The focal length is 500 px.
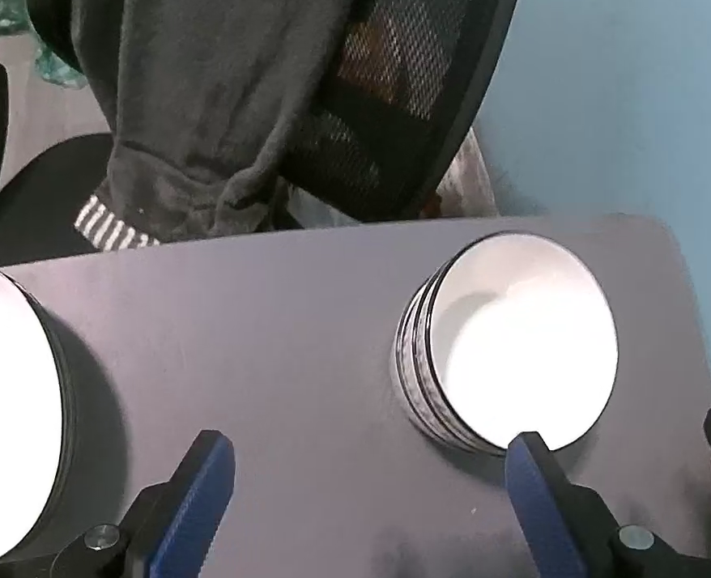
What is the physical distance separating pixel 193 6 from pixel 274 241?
21.4 cm

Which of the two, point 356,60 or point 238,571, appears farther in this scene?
point 356,60

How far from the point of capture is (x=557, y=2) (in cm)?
48.2

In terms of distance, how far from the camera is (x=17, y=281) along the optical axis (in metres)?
0.256

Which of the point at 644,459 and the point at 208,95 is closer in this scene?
the point at 644,459

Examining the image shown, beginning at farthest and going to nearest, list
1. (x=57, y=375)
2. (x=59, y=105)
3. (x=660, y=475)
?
(x=59, y=105) → (x=660, y=475) → (x=57, y=375)

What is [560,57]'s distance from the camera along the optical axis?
503 millimetres

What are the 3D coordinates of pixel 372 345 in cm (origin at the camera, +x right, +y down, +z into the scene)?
(1.0, 3.4, 29.7)

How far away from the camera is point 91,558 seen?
0.064 m

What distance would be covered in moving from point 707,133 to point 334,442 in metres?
0.392

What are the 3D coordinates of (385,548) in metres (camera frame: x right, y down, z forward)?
(0.017, 0.152, 0.262)

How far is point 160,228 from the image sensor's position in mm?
490

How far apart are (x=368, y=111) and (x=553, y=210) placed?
1.029 feet

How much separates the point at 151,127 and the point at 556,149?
45.8 centimetres

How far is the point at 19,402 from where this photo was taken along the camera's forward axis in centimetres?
22.5

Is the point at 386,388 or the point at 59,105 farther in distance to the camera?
the point at 59,105

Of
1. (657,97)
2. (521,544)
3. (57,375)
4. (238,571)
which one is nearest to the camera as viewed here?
(57,375)

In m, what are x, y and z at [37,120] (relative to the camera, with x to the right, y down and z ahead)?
(-0.766, -0.412, 0.969)

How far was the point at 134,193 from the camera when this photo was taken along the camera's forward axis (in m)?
0.489

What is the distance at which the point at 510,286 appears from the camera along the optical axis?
0.278m

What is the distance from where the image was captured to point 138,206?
1.602 ft

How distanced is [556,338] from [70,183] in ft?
1.697

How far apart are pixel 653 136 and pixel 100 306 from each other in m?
0.483
